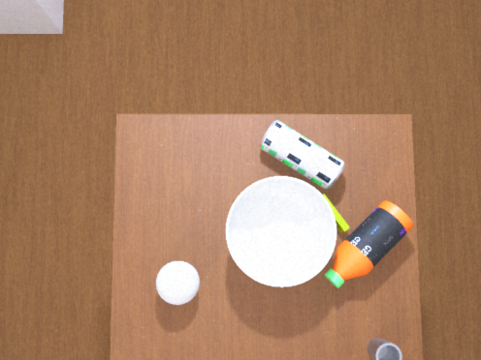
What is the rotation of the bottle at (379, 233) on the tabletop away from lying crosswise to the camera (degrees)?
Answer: 44°.
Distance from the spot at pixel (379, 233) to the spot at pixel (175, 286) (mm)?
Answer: 318 mm.
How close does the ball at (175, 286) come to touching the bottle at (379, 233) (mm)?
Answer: 196 mm.
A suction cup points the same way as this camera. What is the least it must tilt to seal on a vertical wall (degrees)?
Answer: 80°.
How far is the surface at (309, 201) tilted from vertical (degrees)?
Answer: 24°.
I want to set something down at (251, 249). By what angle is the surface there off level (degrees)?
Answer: 49°.
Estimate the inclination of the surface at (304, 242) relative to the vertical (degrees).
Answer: 41°.
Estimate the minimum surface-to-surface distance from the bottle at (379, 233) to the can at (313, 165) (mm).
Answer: 74 mm.
